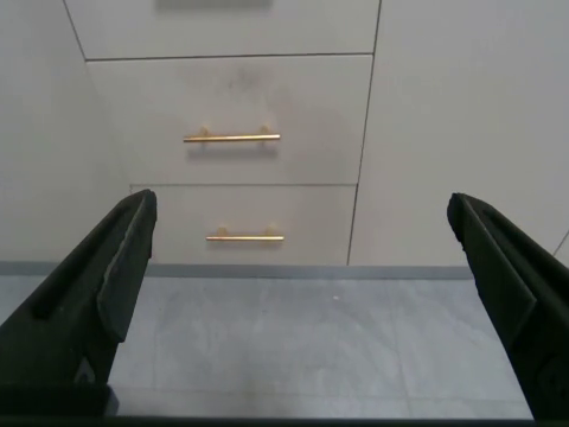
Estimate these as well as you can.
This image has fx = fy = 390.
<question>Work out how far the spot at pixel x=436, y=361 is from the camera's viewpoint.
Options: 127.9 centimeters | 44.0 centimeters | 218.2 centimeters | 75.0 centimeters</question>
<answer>75.0 centimeters</answer>
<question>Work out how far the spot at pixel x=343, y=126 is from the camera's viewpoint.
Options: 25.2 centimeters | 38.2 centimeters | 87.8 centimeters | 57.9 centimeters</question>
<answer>57.9 centimeters</answer>
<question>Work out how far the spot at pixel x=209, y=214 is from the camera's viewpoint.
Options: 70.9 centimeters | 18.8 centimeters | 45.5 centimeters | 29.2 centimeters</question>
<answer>70.9 centimeters</answer>
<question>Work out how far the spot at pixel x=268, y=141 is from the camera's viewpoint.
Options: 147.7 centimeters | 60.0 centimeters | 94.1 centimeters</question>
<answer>60.0 centimeters</answer>
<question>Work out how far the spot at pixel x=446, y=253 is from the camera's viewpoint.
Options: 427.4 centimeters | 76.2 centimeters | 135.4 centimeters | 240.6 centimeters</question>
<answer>76.2 centimeters</answer>
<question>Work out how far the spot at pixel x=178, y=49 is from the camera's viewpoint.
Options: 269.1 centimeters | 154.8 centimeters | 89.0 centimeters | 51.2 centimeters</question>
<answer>51.2 centimeters</answer>
